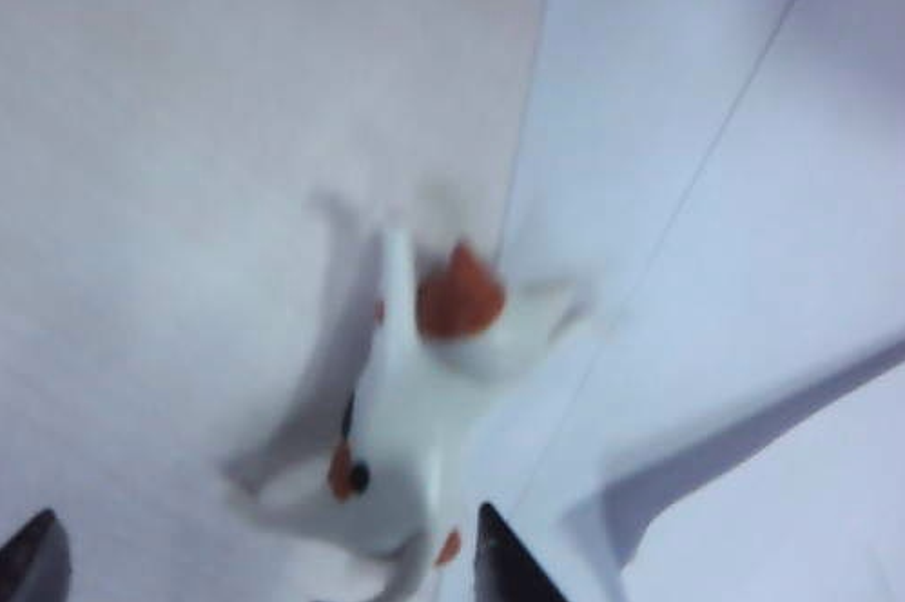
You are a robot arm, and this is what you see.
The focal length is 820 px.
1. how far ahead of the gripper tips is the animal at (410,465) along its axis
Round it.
2 cm.
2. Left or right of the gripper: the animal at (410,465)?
Right.
